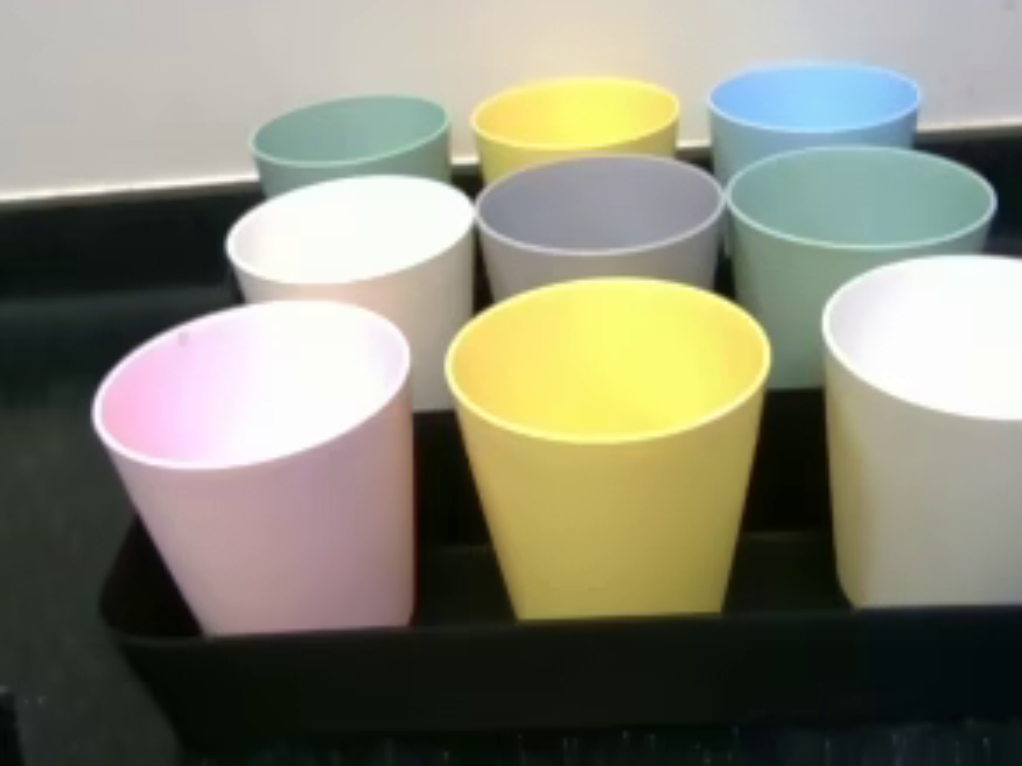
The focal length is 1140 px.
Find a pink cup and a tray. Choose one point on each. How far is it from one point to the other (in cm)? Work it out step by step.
Pink cup: pixel (264, 470), depth ≈ 24.3 cm
Tray: pixel (628, 673), depth ≈ 27.3 cm
Gap across the image ≈ 9.5 cm
Depth gap = 27.3 - 24.3 = 3.0 cm
Total distance = √(gap across the image² + depth gap²) = √(9.5² + 3.0²) = 10.0 cm
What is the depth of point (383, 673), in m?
0.272
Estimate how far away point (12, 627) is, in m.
0.341
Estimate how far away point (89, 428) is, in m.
0.424
